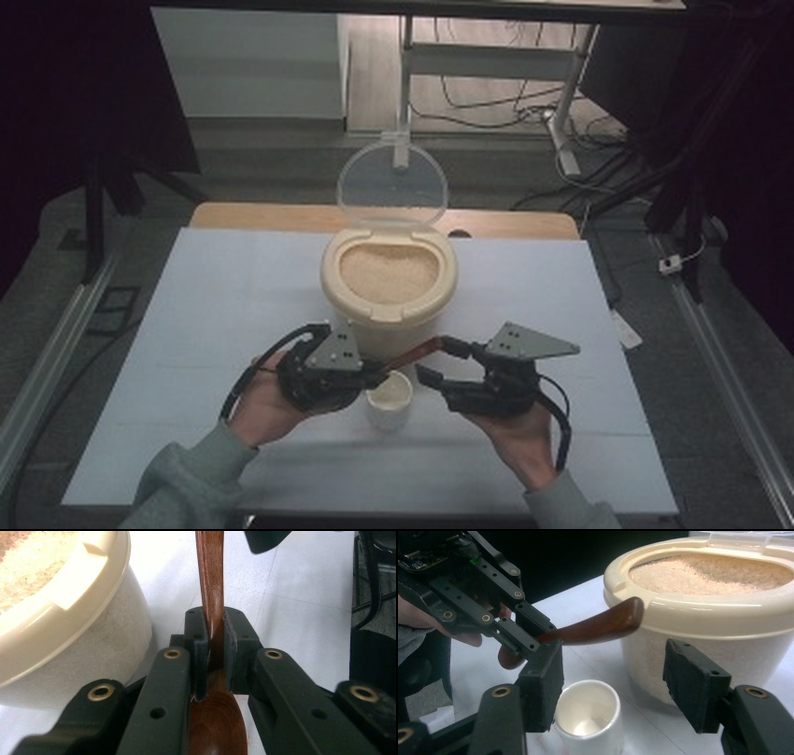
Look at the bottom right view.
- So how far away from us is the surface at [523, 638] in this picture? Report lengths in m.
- About 0.139 meters from the camera.
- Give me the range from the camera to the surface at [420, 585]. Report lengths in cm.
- 13.1 centimeters, roughly.
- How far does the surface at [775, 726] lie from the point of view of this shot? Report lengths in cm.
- I'd estimate 5.3 centimeters.
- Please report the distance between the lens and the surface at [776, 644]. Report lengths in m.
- Approximately 0.159 meters.
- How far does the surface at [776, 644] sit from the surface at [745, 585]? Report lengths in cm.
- It comes to 7.6 centimeters.
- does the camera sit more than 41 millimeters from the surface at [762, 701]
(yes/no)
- yes
